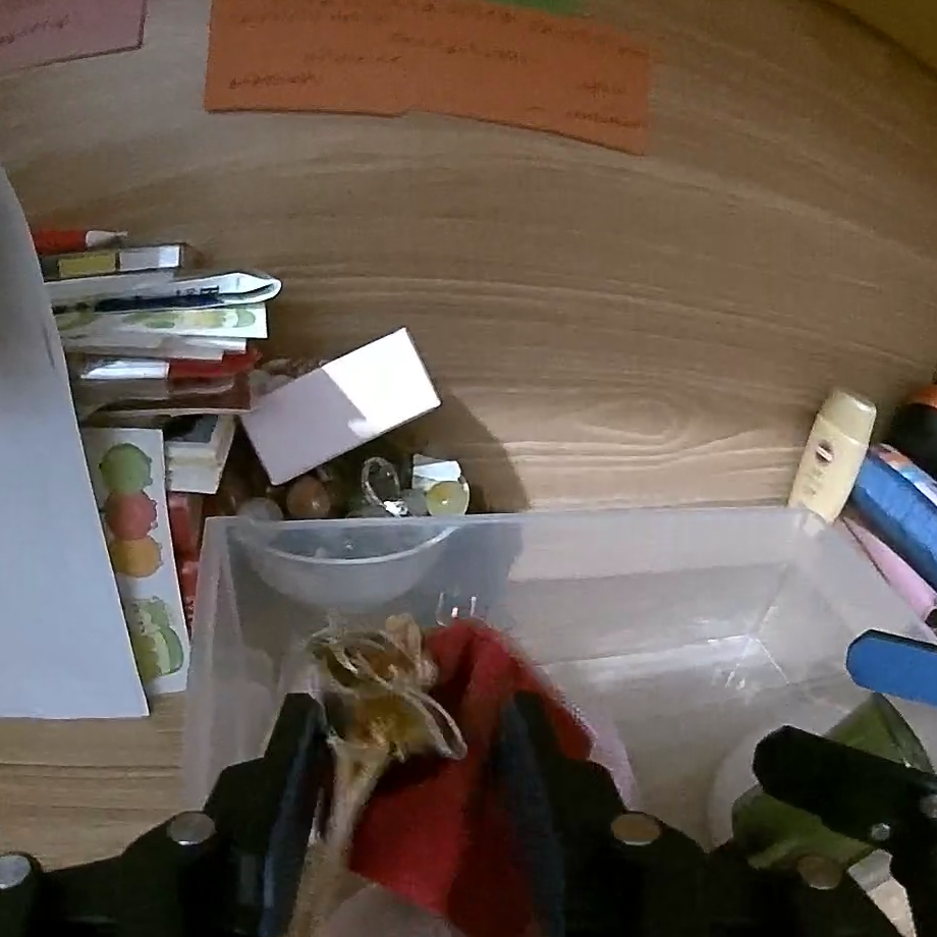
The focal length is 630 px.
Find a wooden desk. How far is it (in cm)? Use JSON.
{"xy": [11, 791], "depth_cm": 18.1}
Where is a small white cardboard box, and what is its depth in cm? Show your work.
Position in the image: (342, 404)
Edge pixels: (254, 448), (424, 365)
Apparent size = √((424 − 254)² + (448 − 365)²) = 189 px
Actual size ≈ 7.1 cm
Depth = focal length × actual size / apparent size = 630 × 7.1 / 189 = 23.7 cm
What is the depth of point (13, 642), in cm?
19.0
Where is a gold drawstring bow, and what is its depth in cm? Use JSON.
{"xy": [385, 721], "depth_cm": 11.2}
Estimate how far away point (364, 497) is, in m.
0.24
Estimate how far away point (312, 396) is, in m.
0.22
